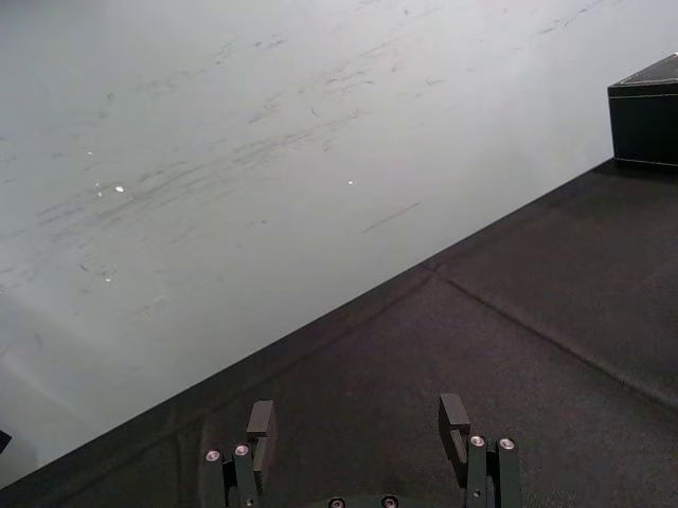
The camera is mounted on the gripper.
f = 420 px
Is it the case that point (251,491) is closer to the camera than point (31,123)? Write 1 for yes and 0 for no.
1
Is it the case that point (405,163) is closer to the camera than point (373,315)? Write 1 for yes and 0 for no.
0
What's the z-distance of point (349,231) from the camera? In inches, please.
~26.9 inches.
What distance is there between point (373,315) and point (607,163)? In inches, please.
~16.0 inches.
